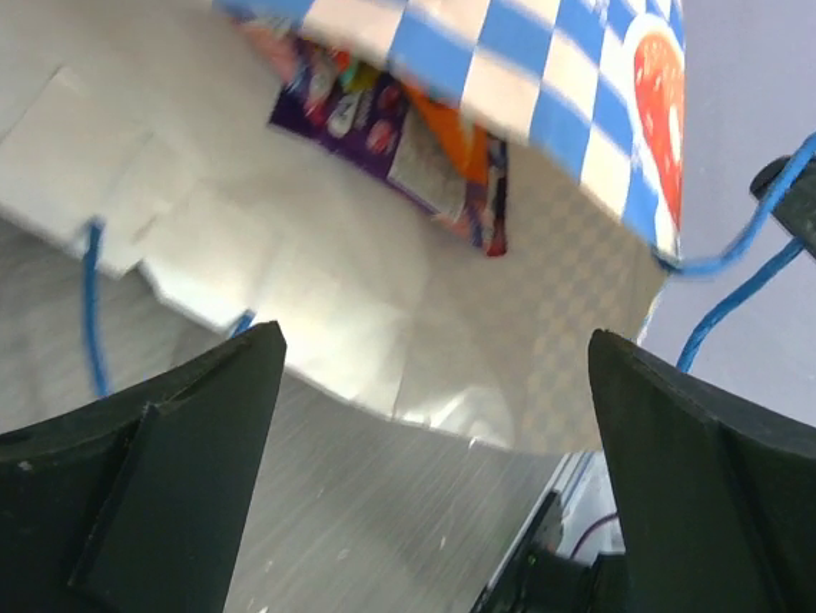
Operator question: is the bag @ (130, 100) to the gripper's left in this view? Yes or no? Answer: yes
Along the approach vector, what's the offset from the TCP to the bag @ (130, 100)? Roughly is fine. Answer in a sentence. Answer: Moving straight along its axis, the tool tip reaches the level of the bag @ (130, 100) after 10cm.
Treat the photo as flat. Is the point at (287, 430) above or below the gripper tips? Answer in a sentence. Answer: In the photo, the point at (287, 430) is below the gripper tips.
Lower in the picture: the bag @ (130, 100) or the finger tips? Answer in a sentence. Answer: In the picture, the finger tips appear lower than the bag @ (130, 100).
